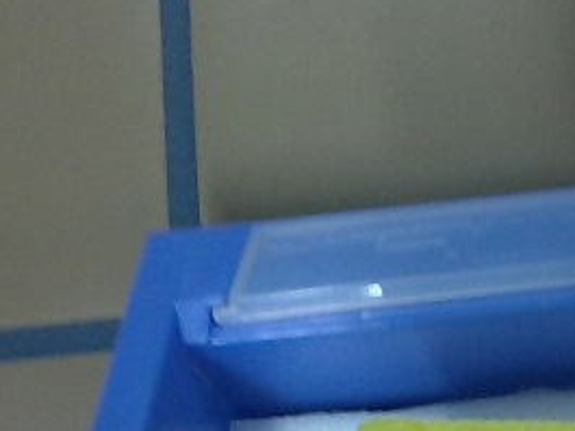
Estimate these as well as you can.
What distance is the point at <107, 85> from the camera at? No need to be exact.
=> 33 cm
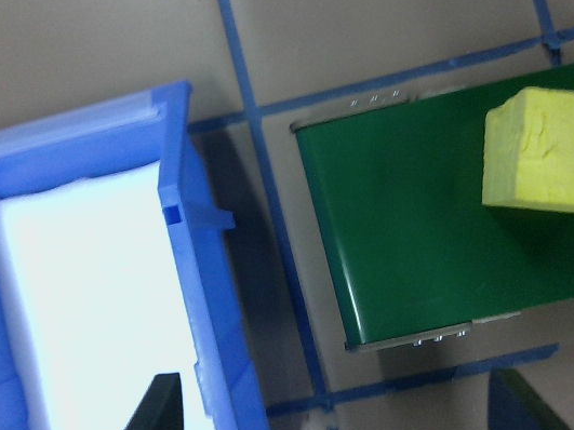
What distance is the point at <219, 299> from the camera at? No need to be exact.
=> 31 cm
